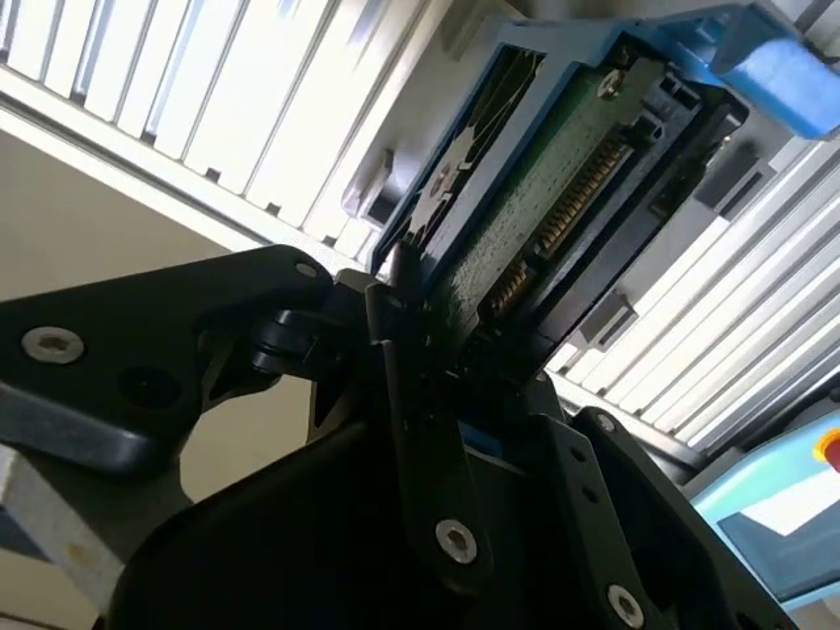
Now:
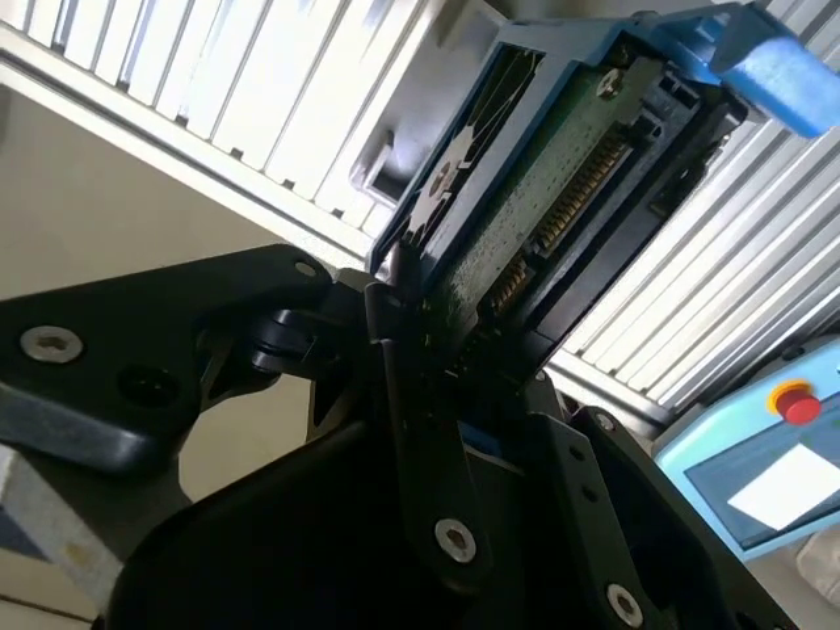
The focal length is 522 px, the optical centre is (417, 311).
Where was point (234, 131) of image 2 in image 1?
[209, 150]
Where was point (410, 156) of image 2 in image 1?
[410, 176]
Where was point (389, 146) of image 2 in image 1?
[387, 168]
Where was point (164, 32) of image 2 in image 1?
[124, 36]
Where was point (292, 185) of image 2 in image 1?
[277, 210]
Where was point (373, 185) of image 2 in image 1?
[369, 214]
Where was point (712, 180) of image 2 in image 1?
[757, 203]
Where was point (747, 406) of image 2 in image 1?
[792, 453]
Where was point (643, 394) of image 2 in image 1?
[671, 436]
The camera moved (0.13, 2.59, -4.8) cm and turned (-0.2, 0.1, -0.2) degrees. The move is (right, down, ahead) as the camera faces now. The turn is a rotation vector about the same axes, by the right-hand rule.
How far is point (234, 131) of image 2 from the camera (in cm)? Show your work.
Match in image 1: (209, 150)
Lens distortion: small
Without the rotation = (209, 150) rotated by (0.2, -0.1, 0.2) degrees = (208, 147)
Disparity in x = 208 - 234 = -26 px
Pixels from centre = 208 - 417 = -209 px
Depth = (focal length * move right - pixels from centre * move ahead) / disparity = (522 * 0.13 - (-209) * (-4.8)) / (-26) = (67.86 - 1003.2) / (-26) = -935.34 / (-26) = 36.0 cm
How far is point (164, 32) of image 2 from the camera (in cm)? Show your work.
Match in image 1: (124, 36)
Lens distortion: small
Without the rotation = (124, 36) rotated by (0.2, -0.1, 0.2) degrees = (123, 32)
Disparity in x = 123 - 164 = -41 px
Pixels from centre = 123 - 417 = -294 px
Depth = (focal length * move right - pixels from centre * move ahead) / disparity = (522 * 0.13 - (-294) * (-4.8)) / (-41) = (67.86 - 1411.2) / (-41) = -1343.34 / (-41) = 32.8 cm
